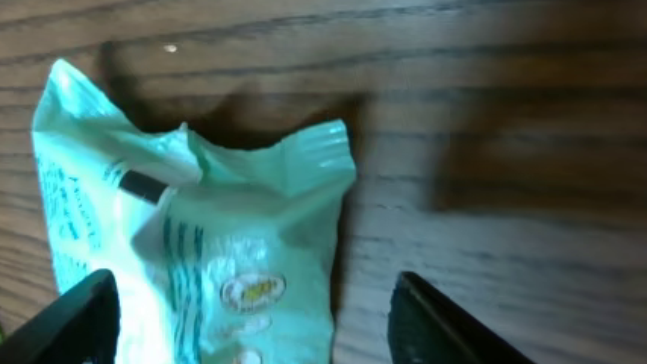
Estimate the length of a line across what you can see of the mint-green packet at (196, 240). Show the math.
Actual size ≈ 6.9 cm
Endpoints: (48, 221), (332, 258)
Apparent size = √((332 − 48)² + (258 − 221)²) = 286 px
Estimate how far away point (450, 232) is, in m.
0.107
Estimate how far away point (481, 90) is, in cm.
9.5
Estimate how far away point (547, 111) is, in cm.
9.1
